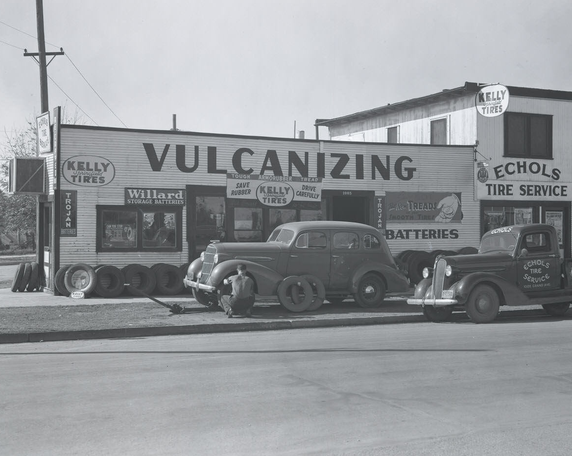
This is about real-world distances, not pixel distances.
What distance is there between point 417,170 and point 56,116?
38.5 feet

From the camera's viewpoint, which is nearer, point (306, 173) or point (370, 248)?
point (370, 248)

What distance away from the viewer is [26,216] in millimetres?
46019

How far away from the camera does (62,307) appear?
16.0m

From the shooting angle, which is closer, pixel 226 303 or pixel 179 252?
pixel 226 303

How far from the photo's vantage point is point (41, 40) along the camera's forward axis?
25342 mm

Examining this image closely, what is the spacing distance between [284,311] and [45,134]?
916 cm

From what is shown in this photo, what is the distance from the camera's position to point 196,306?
16.1 m

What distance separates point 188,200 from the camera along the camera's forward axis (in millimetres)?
20838

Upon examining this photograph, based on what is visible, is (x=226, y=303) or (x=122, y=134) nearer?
(x=226, y=303)

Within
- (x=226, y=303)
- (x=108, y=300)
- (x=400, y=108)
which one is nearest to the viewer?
(x=226, y=303)

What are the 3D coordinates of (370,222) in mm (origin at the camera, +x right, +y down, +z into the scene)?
(2845, -197, 23051)

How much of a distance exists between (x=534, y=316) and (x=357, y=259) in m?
4.25

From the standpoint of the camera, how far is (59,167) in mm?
19210

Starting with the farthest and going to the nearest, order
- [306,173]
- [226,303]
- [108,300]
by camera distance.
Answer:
[306,173], [108,300], [226,303]

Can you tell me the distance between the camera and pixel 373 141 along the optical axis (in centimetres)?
2972

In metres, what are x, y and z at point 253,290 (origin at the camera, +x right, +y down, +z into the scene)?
(-0.71, 1.36, 15.02)

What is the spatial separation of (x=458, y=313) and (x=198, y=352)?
7957 millimetres

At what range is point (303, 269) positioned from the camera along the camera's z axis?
16.2 meters

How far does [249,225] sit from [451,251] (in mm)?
6424

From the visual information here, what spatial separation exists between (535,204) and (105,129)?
1526 centimetres

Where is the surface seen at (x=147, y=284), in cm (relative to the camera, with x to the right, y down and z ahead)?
(-386, 158, 1924)

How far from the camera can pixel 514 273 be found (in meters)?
14.6
